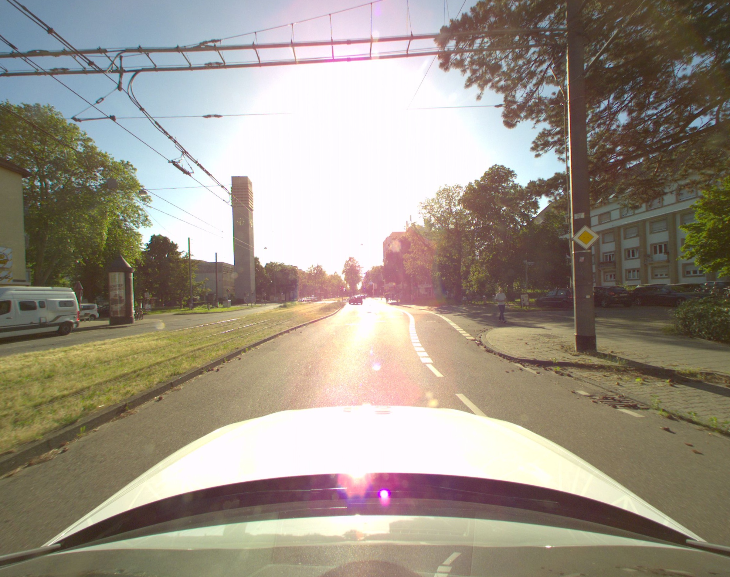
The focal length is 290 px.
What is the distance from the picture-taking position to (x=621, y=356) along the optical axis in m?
6.15

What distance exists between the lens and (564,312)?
18.3 meters

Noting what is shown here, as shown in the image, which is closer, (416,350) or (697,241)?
(416,350)

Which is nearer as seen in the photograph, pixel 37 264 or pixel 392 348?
pixel 392 348

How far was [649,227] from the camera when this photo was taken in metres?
41.5

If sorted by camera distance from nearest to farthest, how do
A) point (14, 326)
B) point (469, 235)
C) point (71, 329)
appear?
point (14, 326), point (71, 329), point (469, 235)

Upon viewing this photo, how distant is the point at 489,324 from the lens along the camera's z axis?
46.3 ft

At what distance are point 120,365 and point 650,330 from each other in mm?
14516

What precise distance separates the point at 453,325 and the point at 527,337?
4.87 metres

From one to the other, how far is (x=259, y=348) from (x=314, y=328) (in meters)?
5.38

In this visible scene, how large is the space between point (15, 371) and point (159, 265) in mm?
68457

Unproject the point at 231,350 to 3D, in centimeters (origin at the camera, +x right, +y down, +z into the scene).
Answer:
(-361, 166, 789)

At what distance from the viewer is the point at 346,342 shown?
373 inches

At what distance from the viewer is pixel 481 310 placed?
24364 mm

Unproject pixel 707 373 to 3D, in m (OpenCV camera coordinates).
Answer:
(5.84, 1.44, 5.02)

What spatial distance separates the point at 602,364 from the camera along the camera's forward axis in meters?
5.91

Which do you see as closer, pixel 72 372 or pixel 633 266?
pixel 72 372

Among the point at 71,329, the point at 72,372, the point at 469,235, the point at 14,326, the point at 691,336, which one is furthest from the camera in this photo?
the point at 469,235

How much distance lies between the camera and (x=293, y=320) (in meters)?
18.4

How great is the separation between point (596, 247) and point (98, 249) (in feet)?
243

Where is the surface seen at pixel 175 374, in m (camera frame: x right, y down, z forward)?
(-3.54, 1.60, 5.46)

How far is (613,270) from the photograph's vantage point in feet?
154

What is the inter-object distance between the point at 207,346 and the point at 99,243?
3613 cm
